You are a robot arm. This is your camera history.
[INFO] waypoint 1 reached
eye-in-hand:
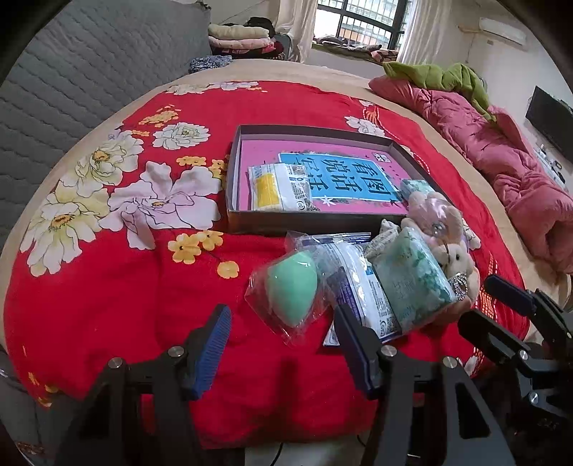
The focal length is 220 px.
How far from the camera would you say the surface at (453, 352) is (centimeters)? 15.8 cm
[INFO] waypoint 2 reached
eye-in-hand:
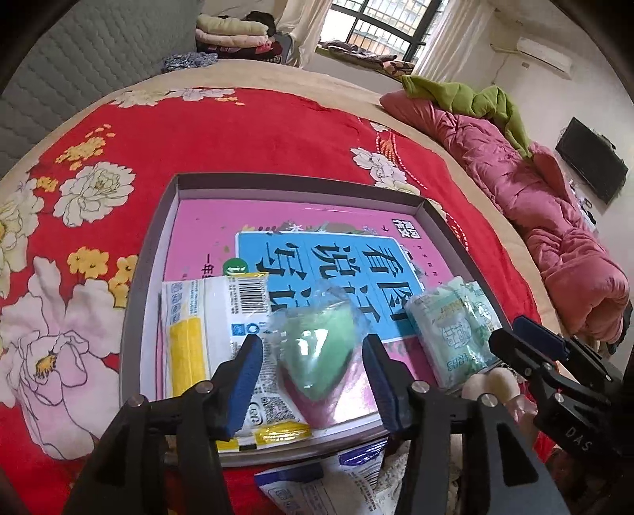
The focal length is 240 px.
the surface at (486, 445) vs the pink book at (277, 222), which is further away The pink book at (277, 222)
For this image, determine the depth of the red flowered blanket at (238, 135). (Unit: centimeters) 29.9 cm
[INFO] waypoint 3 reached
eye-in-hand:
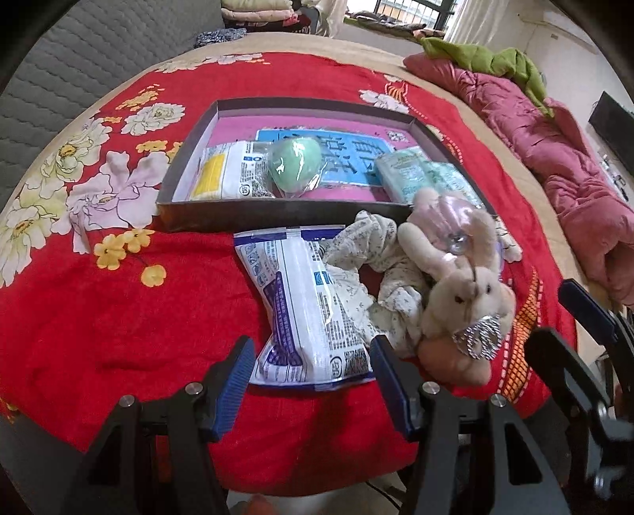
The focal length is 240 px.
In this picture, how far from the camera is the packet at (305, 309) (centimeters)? 12.5 cm
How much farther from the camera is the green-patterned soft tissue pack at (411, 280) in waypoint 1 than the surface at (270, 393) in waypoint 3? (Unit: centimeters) 2.3 cm
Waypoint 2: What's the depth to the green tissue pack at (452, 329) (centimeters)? 15.4 cm
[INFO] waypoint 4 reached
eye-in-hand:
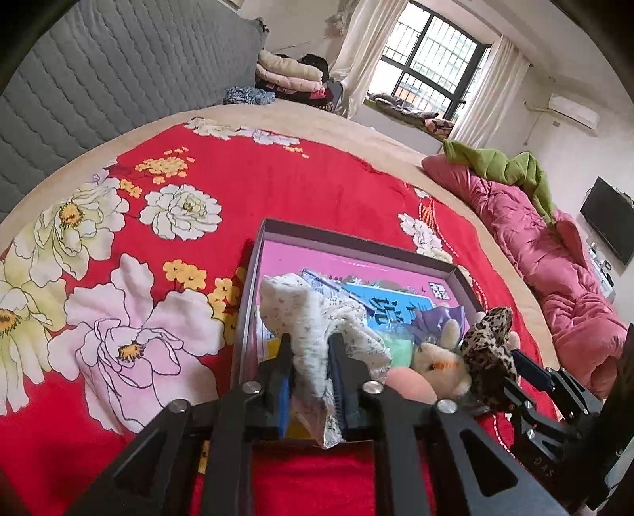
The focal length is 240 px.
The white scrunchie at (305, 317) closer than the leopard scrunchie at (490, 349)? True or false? True
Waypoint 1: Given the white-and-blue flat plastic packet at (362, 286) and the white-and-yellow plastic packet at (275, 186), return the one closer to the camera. The white-and-blue flat plastic packet
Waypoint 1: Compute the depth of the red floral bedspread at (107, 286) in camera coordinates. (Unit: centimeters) 14.8 cm
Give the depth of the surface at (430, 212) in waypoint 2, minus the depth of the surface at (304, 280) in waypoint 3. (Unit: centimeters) 15.0 cm
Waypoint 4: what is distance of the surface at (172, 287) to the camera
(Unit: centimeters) 18.3 cm
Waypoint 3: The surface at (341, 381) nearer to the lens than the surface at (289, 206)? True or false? True
